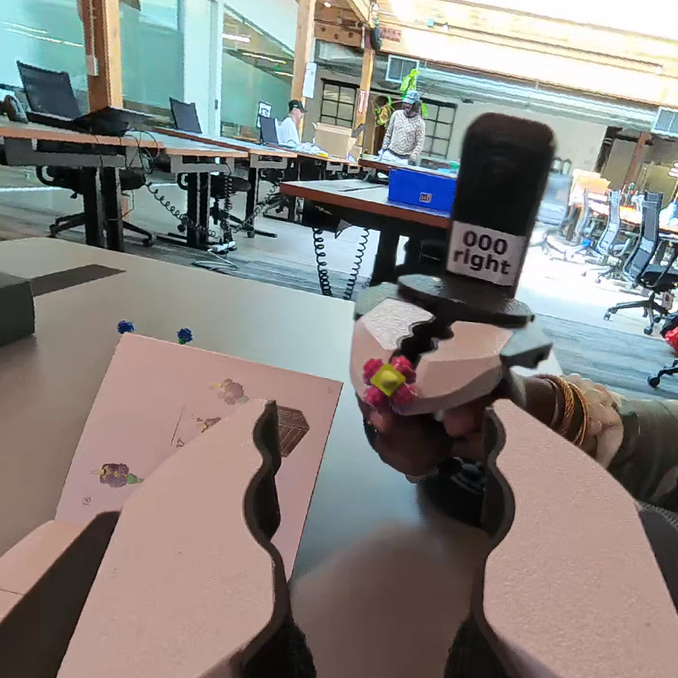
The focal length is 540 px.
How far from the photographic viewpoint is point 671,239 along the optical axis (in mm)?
4163

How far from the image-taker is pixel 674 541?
0.247 ft

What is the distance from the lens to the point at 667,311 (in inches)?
167.74

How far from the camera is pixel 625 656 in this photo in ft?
0.189

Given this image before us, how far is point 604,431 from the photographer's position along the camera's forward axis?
0.323 metres

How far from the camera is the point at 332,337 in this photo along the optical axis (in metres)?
0.617

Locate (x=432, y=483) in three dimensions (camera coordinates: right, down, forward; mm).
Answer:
(60, 95, 329)

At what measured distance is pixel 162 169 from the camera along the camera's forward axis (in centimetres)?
342.6

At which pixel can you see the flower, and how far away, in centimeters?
(389, 383), 16.7 centimeters

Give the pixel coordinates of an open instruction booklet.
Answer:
[221,407]

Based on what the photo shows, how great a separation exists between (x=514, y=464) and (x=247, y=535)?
1.99 inches

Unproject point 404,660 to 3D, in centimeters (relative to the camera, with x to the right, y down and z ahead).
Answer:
(2.7, 13.5, 20.1)

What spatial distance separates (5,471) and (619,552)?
319mm

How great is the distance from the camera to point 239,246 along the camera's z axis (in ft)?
15.981
